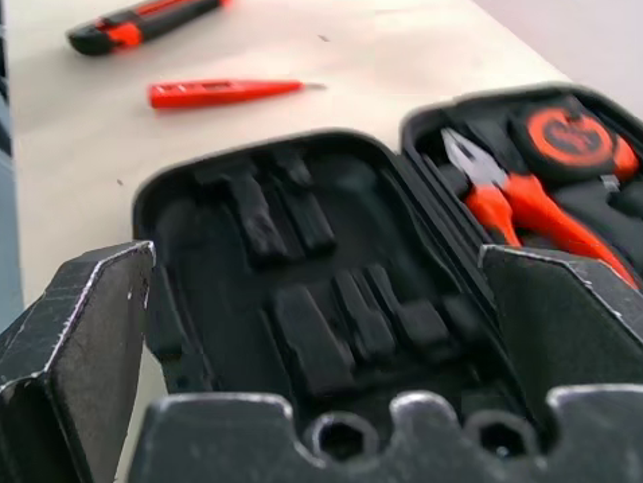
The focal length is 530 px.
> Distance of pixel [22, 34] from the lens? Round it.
Maybe 0.41 meters.
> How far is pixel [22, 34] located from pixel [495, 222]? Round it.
roughly 0.39 meters
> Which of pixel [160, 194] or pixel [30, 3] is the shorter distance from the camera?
Going with pixel [160, 194].
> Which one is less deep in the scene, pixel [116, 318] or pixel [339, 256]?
Pixel [116, 318].
